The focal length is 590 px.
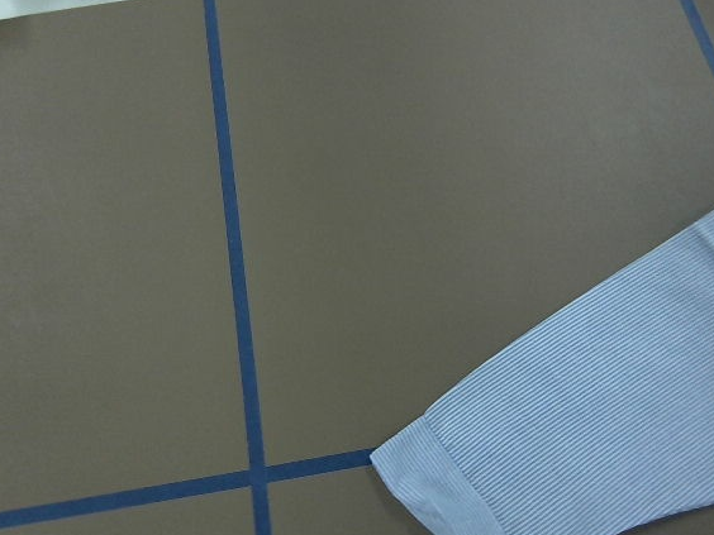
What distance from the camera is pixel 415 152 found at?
44.8 cm

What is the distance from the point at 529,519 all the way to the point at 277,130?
0.32 m

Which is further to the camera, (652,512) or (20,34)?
(20,34)

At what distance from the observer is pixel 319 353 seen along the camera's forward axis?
1.294 ft

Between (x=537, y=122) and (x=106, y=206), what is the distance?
33.0 cm

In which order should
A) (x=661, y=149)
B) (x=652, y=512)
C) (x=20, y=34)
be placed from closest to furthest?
(x=652, y=512)
(x=661, y=149)
(x=20, y=34)

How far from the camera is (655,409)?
37.9 centimetres

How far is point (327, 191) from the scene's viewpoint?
1.433 feet

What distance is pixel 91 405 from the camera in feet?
1.26

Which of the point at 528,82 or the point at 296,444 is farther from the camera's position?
the point at 528,82

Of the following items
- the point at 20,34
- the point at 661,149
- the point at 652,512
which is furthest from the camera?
the point at 20,34

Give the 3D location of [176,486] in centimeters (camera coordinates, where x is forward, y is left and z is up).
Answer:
(36.5, 11.2, -13.7)

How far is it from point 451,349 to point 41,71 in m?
0.39

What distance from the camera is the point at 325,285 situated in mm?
411

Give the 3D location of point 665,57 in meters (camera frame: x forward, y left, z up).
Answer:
(0.479, -0.250, 0.171)

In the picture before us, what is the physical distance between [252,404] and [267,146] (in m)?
0.19

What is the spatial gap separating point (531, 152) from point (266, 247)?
0.694ft

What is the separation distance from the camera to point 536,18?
49.2 cm

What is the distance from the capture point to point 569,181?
0.44 m

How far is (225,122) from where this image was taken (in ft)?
1.50

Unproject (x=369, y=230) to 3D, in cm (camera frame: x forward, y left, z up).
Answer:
(42.6, -0.9, 2.6)

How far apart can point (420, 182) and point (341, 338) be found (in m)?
0.13

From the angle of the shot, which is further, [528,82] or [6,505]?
[528,82]
